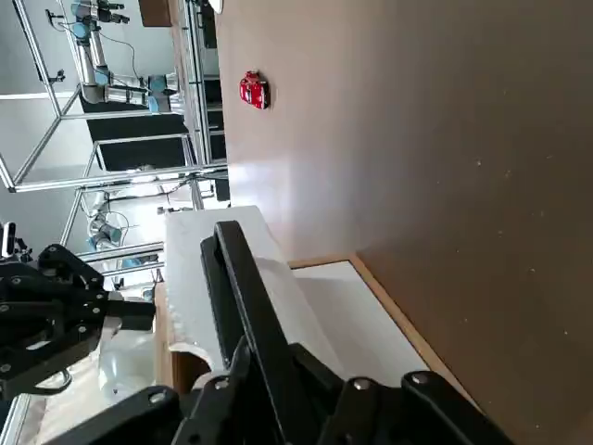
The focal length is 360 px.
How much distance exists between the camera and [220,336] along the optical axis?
0.17 metres

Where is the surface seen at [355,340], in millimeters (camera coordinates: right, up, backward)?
(47, -95, -292)

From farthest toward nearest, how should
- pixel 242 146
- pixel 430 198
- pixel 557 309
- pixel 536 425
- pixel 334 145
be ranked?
1. pixel 242 146
2. pixel 334 145
3. pixel 430 198
4. pixel 536 425
5. pixel 557 309

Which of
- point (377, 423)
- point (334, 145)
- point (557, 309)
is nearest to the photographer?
point (377, 423)

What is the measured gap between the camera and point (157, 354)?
0.28m

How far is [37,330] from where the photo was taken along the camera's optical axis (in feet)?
0.88

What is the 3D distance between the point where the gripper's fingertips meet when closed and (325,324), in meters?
0.16

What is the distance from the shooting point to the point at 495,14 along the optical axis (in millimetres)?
187

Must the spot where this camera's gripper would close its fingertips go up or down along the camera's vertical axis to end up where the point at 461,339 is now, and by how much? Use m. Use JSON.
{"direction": "down", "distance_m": 0.027}

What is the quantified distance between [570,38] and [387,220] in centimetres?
18.6

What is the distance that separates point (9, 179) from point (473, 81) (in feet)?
7.34

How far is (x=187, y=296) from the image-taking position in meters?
0.21

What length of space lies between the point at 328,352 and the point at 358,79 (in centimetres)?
25.3

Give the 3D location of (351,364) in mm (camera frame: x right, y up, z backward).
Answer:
(41, -107, -273)

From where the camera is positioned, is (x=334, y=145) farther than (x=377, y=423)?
Yes

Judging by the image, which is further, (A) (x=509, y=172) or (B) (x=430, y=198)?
(B) (x=430, y=198)

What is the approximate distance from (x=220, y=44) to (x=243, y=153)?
362 mm

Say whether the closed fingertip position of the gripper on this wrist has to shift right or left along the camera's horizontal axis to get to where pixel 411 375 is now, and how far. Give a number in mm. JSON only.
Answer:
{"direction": "right", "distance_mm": 43}

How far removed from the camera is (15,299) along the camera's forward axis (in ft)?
0.90

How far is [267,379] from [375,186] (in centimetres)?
24.4

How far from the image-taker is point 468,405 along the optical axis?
0.314ft

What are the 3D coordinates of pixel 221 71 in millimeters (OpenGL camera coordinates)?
(-239, 479, -1125)

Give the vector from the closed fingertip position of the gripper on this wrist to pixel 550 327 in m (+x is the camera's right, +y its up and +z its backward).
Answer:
(0.140, 0.001, -0.029)

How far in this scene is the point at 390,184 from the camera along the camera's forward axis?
0.31 metres

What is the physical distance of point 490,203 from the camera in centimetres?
20.9

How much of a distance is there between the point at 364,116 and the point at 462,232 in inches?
5.92

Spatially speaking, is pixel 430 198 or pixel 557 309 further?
pixel 430 198
